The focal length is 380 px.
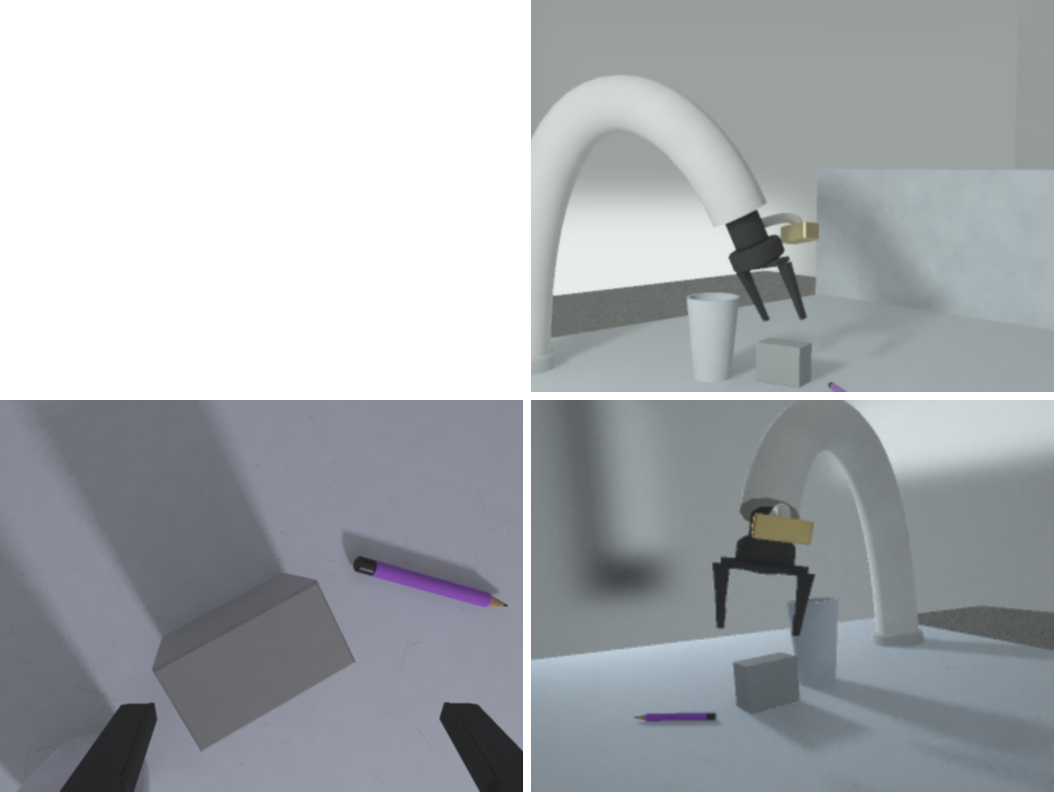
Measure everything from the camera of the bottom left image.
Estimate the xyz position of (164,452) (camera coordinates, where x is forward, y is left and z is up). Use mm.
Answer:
(162, 41, 61)

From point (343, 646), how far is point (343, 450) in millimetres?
96

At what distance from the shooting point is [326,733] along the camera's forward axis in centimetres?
19.2

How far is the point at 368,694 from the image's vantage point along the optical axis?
7.61 inches

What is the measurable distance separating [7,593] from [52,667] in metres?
0.036

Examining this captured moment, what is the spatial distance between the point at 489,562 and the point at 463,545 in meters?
0.018

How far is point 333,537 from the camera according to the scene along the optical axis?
0.591ft

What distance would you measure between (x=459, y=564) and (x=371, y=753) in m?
0.108

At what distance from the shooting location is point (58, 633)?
0.162 metres

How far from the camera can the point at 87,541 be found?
0.160 m

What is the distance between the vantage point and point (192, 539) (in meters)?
0.168

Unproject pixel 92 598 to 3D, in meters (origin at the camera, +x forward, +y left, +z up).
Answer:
(0.163, 0.073, -0.001)

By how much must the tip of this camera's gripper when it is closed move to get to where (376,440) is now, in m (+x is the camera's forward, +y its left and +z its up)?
(0.079, -0.045, 0.104)

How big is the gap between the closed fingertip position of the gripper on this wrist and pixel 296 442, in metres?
0.123

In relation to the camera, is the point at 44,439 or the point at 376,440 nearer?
the point at 44,439

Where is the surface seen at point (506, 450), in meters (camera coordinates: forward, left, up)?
(0.192, -0.126, 0.075)

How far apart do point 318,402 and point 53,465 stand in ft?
0.385

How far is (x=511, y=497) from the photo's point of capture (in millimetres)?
196

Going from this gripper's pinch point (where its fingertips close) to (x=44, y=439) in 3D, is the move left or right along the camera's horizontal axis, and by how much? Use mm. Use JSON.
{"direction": "left", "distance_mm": 97}

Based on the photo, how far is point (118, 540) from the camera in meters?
0.163

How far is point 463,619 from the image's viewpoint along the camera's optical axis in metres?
0.199

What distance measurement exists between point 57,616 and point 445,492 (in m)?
0.191
